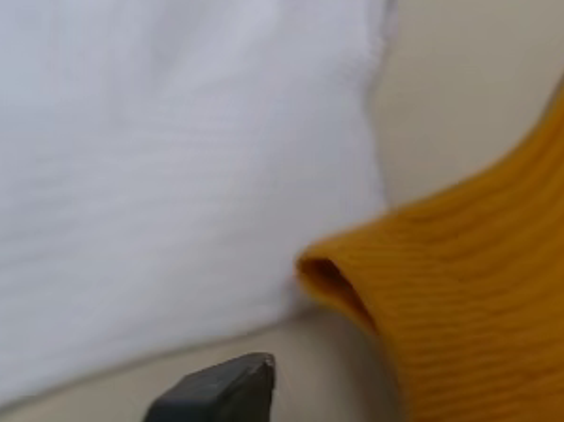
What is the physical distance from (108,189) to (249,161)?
23 mm

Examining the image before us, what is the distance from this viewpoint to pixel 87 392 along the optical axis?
0.358ft

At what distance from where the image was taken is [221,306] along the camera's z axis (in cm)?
11.5

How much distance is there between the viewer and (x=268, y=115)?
0.14 m

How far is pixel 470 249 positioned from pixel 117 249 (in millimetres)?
54

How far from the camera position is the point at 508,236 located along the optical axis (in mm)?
103

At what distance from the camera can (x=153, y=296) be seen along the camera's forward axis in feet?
0.38

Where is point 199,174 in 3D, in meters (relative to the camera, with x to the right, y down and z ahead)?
(-0.013, -0.006, 0.128)

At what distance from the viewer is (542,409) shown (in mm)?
89

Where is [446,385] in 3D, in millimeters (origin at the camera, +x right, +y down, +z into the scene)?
(20, 21, 87)

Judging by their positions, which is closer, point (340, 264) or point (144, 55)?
point (340, 264)

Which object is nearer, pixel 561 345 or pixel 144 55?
pixel 561 345

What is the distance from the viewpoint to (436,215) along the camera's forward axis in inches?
4.03

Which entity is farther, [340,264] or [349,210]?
[349,210]

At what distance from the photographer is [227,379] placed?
80 millimetres

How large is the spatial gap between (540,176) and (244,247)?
0.157ft

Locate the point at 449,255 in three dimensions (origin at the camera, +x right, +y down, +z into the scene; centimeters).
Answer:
(2.3, 0.6, 9.9)

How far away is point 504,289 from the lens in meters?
0.10

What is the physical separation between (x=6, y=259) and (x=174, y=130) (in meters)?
0.04

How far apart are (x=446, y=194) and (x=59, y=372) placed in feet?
0.20
